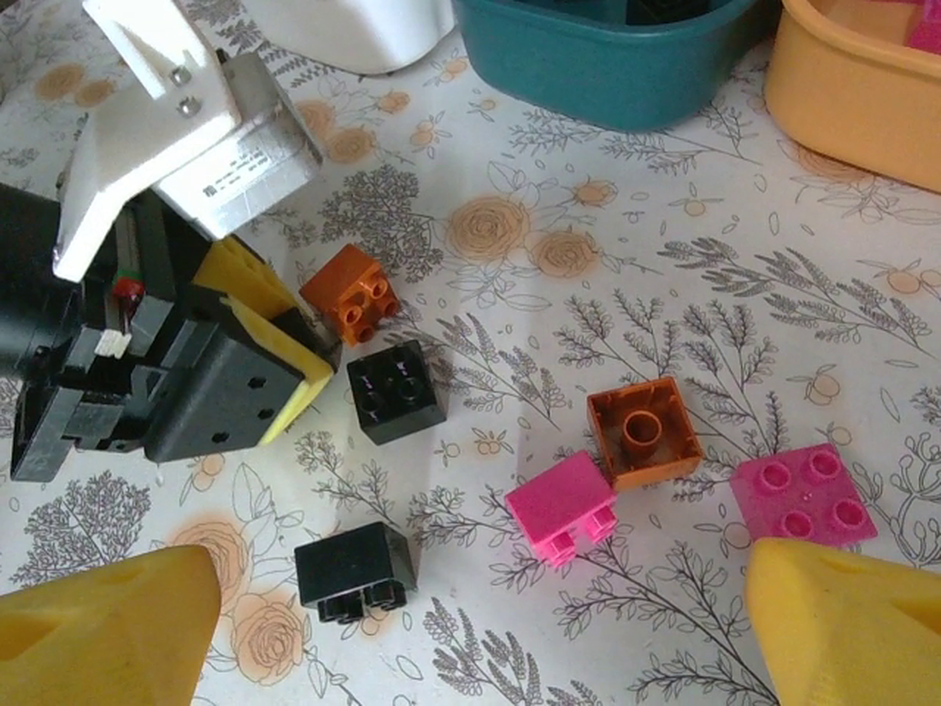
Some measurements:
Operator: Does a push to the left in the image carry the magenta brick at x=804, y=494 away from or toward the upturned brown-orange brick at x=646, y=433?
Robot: toward
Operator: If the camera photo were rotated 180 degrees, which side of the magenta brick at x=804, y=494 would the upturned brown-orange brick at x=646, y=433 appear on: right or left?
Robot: right
